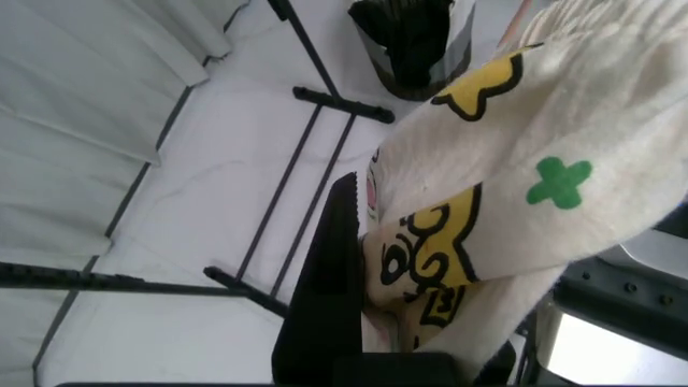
**Let me know the depth of pixel (67, 218). Roughly is fine.**
The depth is 4ft.

**Report the depth value at pixel (119, 314). Roughly is fine.**
About 4ft from the camera.

**Where along the depth axis is pixel (140, 239), counting from the camera? Roughly is fine.**
Roughly 4ft.

**In this picture, how far from the camera is pixel (199, 143)? Roughly is fine.**
About 5ft.

**depth of pixel (373, 41)
Roughly is fine.**
Its depth is about 3ft.

**Camera distance of pixel (256, 127)? Roughly is fine.**
Close to 4ft.

**Is pixel (43, 115) at less than 1ft from the camera? Answer yes or no.**
no

**Determine the distance from pixel (373, 41) to pixel (256, 127). Roughly is fine.**
Best guess: 2ft.

